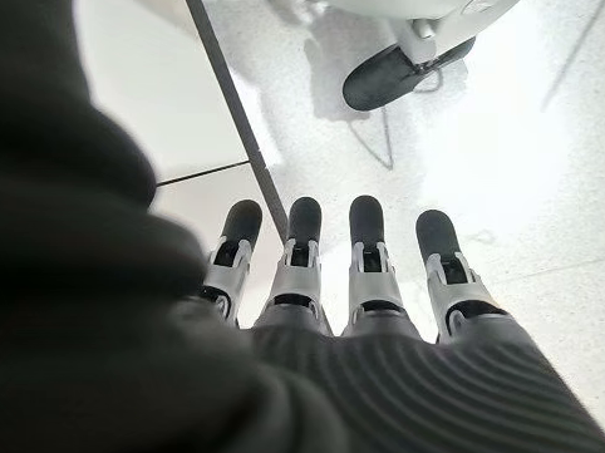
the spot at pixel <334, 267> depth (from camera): 62.2 cm
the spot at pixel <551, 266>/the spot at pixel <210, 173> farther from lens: The spot at pixel <551, 266>
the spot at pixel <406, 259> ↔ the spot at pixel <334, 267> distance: 11.6 cm
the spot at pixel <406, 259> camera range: 58.5 cm
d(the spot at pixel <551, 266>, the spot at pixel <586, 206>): 9.4 cm
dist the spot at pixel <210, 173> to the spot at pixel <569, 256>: 49.7 cm
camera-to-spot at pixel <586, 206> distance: 49.8 cm
